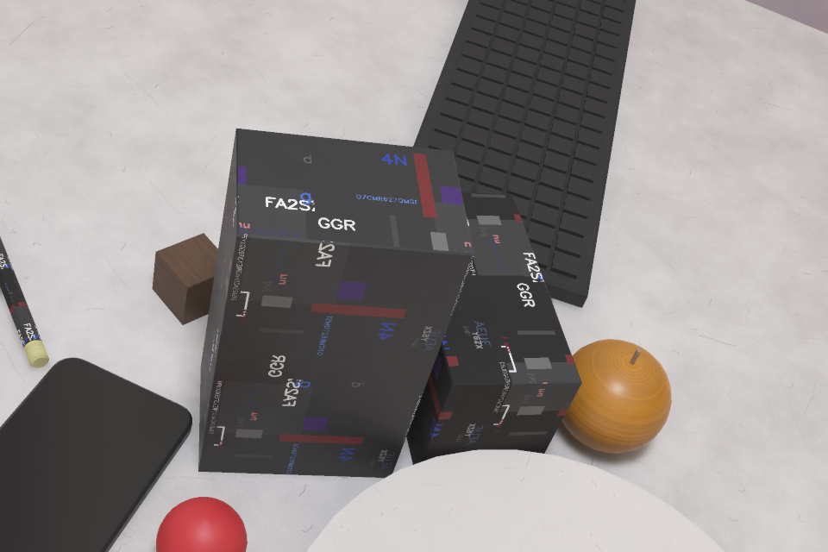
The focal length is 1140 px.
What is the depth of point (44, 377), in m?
0.56
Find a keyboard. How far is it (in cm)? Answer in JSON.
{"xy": [536, 119], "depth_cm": 78.6}
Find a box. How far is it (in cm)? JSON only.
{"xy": [327, 303], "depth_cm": 47.1}
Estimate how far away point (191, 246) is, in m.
0.61
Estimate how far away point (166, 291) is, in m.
0.61
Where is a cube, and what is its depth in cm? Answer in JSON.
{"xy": [186, 277], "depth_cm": 59.5}
